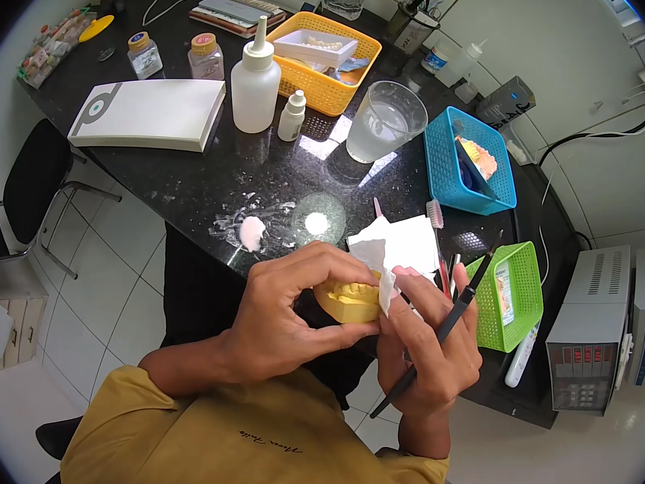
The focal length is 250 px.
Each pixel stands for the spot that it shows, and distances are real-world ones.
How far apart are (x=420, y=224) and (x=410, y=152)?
108 millimetres

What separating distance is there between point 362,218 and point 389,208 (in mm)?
39

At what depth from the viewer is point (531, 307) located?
303 millimetres

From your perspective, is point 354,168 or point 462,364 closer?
point 462,364

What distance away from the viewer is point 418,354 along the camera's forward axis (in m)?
0.134

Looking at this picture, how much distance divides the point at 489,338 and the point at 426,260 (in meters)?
0.152

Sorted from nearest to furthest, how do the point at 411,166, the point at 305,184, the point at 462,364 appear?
the point at 462,364 < the point at 305,184 < the point at 411,166

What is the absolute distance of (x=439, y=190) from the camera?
0.297 metres

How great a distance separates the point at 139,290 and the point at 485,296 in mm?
1108

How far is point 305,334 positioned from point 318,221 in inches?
21.52

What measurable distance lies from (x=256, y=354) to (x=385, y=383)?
9.8 cm

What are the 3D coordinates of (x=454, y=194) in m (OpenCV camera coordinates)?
(0.163, -0.061, 0.279)

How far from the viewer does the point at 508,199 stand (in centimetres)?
30.1

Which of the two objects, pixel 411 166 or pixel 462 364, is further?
pixel 411 166

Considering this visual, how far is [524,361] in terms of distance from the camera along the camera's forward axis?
1.122 feet

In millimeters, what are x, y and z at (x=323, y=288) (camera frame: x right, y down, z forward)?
(1, 34, 185)

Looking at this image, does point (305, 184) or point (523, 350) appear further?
point (523, 350)

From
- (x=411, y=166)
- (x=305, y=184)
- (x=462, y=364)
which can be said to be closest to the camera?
(x=462, y=364)

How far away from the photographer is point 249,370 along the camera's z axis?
16.3 centimetres

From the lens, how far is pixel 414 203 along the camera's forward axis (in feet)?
1.006

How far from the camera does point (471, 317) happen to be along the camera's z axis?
0.168 meters

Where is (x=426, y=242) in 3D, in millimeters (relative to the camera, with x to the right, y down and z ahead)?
(125, -1, 287)

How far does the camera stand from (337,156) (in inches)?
11.45
